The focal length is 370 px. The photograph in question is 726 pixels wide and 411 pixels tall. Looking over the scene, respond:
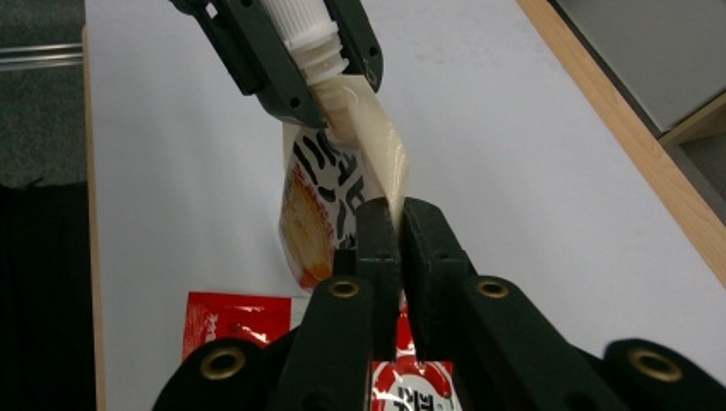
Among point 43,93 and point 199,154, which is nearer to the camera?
point 199,154

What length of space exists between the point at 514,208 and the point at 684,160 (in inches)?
56.15

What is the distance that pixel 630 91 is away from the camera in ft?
4.333

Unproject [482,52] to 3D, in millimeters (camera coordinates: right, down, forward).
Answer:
(140, -178, 433)

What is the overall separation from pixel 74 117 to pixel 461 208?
1233 millimetres

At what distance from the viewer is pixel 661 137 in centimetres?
128.3

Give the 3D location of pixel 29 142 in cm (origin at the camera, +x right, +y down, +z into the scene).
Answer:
(-92.2, -17.2, 102.5)

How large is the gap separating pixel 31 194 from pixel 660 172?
0.700 meters

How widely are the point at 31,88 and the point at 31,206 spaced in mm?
1037

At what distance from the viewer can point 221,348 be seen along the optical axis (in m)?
0.060

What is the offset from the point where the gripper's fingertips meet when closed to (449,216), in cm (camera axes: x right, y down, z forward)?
(6.6, 0.4, 20.7)

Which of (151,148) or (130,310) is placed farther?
(151,148)

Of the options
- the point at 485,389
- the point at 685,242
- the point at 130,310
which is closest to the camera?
the point at 485,389

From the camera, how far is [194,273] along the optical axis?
0.260 m

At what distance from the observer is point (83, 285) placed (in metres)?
0.340

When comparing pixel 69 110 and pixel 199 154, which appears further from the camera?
pixel 69 110

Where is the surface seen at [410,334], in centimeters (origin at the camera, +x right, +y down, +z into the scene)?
(3.4, 9.1, 26.2)

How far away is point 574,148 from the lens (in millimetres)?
386

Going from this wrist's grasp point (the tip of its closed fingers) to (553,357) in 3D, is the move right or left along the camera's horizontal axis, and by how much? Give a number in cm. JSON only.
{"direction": "right", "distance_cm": 1.9}

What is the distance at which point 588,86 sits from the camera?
468mm

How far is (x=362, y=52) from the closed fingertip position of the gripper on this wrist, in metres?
0.057

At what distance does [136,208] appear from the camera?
0.901 ft

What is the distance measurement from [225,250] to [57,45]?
4.578 feet

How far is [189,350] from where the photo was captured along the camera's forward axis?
0.763ft

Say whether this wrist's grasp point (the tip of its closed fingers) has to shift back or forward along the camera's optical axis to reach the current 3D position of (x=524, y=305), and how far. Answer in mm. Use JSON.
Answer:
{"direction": "back", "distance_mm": 46}

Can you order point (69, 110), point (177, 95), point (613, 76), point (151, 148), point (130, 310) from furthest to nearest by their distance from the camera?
point (613, 76) → point (69, 110) → point (177, 95) → point (151, 148) → point (130, 310)

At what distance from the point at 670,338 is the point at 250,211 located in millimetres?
356
